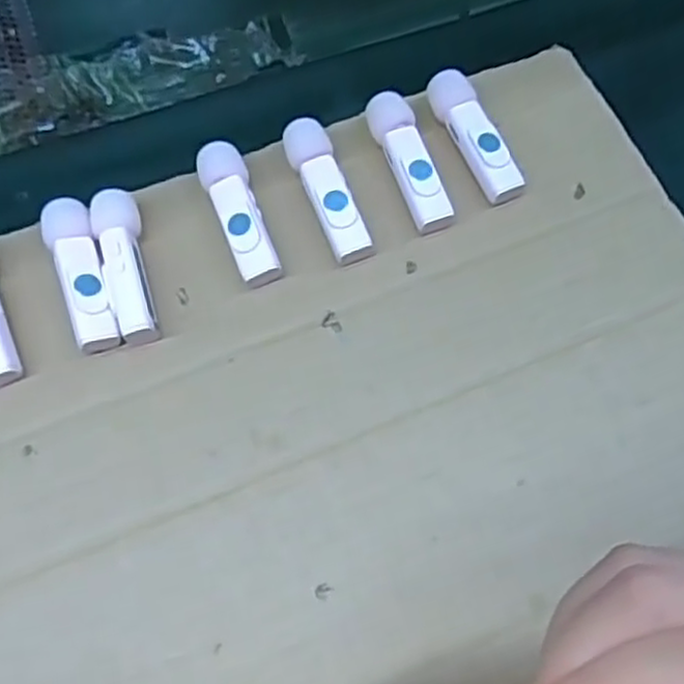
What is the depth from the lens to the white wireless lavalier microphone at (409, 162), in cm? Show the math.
Edges: (379, 93), (436, 230)
Physical span across the view ≈ 6.3 cm
Apparent span = sqrt((436 - 379)^2 + (230 - 93)^2) = 148 px
Focal length ≈ 750 px
Distance from the camera = focal length * physical span / apparent span = 750 * 6.3 / 148 = 31.9 cm
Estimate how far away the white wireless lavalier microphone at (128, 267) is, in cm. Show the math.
Edges: (109, 188), (140, 345)
Physical span across the view ≈ 6.3 cm
Apparent span = sqrt((140 - 109)^2 + (345 - 188)^2) = 160 px
Distance from the camera = focal length * physical span / apparent span = 750 * 6.3 / 160 = 29.5 cm
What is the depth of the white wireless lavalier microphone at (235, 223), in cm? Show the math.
Edges: (210, 143), (267, 283)
Physical span across the view ≈ 6.2 cm
Apparent span = sqrt((267 - 210)^2 + (283 - 143)^2) = 151 px
Distance from the camera = focal length * physical span / apparent span = 750 * 6.2 / 151 = 30.8 cm
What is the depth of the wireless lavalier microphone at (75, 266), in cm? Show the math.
Edges: (59, 198), (99, 352)
Physical span across the view ≈ 6.3 cm
Apparent span = sqrt((99 - 59)^2 + (352 - 198)^2) = 159 px
Distance from the camera = focal length * physical span / apparent span = 750 * 6.3 / 159 = 29.7 cm
